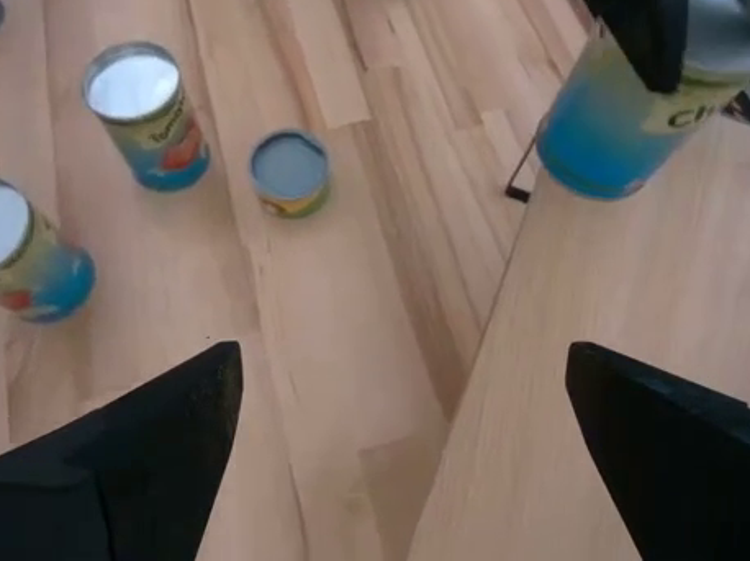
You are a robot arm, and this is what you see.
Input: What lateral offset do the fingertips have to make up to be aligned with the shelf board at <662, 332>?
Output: Close to 136 millimeters to the right.
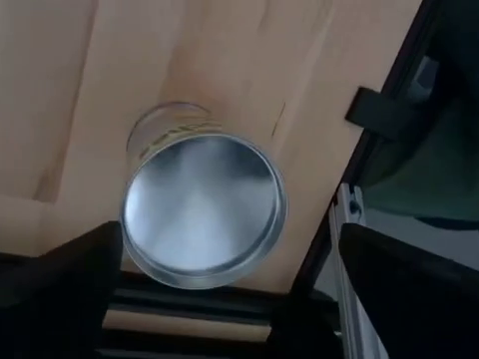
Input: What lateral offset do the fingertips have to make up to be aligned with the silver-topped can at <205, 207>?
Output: Close to 11 millimeters to the left.
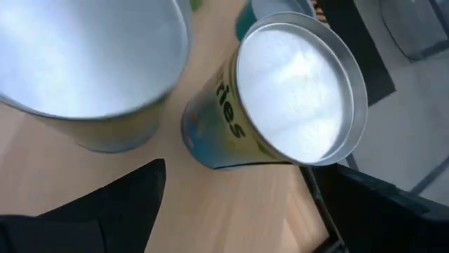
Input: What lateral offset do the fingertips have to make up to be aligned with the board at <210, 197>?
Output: Close to 21 millimeters to the left.
